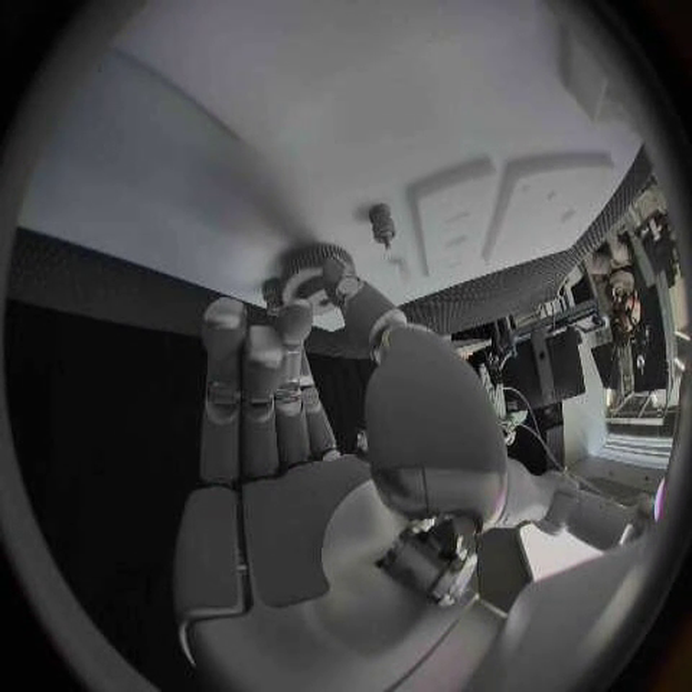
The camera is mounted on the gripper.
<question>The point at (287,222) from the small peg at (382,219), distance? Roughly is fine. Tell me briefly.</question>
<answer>Roughly 0.06 m in a straight line.</answer>
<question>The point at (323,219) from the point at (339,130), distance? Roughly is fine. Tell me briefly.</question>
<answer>Roughly 0.05 m in a straight line.</answer>
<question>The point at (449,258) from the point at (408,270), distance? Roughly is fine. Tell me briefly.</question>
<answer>Roughly 0.04 m in a straight line.</answer>
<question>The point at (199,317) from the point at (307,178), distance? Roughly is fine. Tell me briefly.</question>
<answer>Roughly 0.18 m in a straight line.</answer>
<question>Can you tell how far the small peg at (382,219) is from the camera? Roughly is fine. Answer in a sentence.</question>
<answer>I'd estimate 0.10 m.</answer>
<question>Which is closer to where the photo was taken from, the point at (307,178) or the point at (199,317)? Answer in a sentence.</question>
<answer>The point at (307,178) is closer to the camera.</answer>
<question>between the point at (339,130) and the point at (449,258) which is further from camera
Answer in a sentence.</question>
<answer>The point at (449,258) is the farther one.</answer>
